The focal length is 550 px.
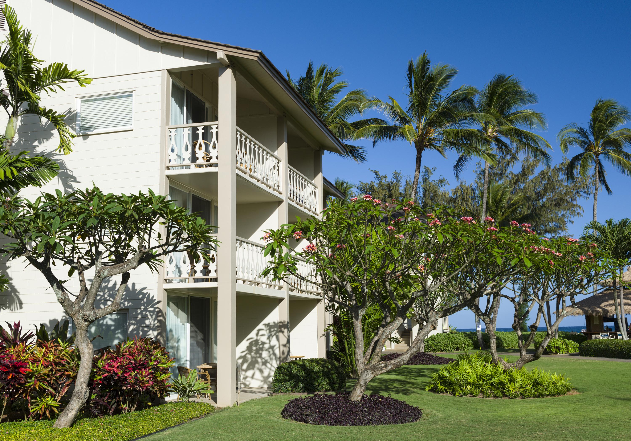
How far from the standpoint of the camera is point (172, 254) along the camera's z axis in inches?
514

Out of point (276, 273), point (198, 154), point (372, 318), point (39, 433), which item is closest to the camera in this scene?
point (39, 433)

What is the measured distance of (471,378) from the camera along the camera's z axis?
44.6 ft

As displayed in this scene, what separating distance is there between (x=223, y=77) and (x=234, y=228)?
3.62 meters

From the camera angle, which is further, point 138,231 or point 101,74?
point 101,74

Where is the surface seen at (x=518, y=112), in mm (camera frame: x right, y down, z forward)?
(11706, -6231, 31578)

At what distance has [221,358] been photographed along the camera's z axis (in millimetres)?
11992

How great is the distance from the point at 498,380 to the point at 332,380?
423 cm

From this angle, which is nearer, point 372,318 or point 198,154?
point 198,154

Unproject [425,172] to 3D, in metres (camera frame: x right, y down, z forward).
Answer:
(10.81, -4.70, 54.00)

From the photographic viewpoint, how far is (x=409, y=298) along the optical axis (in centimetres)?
1153

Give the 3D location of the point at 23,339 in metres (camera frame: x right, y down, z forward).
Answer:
(-5.62, 2.30, 10.59)

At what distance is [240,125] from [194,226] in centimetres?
876

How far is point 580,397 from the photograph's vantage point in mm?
13070

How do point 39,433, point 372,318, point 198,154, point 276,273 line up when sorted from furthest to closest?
point 372,318 > point 198,154 > point 276,273 > point 39,433

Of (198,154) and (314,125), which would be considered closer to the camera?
(198,154)

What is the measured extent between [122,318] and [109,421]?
3.60 metres

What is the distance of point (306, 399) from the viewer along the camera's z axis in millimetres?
11383

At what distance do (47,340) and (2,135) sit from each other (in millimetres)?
5915

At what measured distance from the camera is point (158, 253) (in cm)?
1175

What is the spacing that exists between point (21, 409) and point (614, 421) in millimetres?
10933

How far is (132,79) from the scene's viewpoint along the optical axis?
13.6 metres

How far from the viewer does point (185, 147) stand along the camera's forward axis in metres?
13.6
